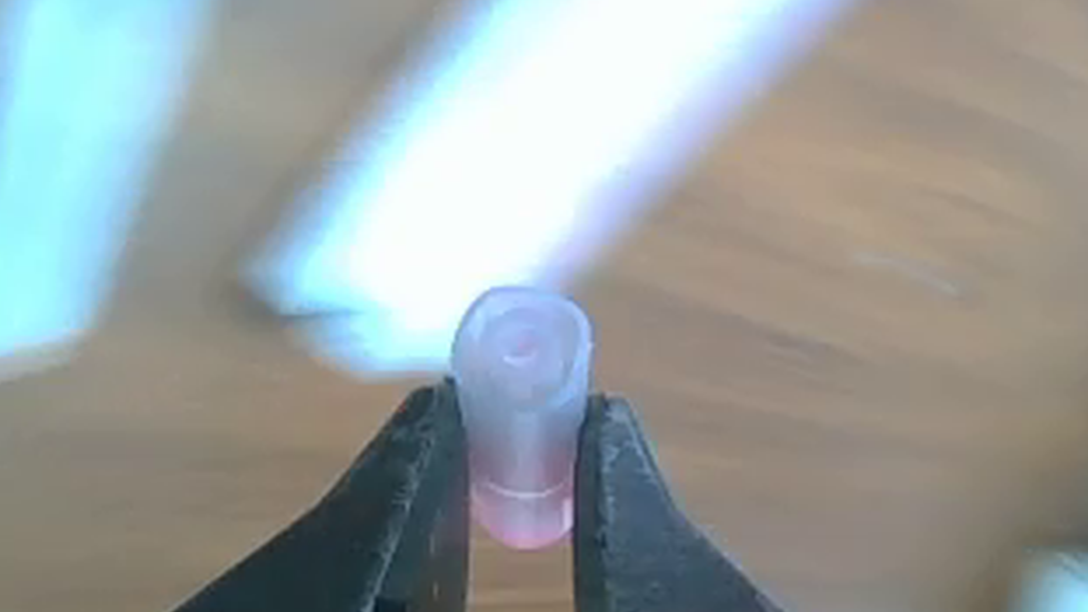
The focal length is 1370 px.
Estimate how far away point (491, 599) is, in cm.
30.6
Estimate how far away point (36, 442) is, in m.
0.213
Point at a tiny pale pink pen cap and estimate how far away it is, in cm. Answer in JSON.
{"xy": [523, 386], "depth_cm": 12.7}
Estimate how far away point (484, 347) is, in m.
0.127
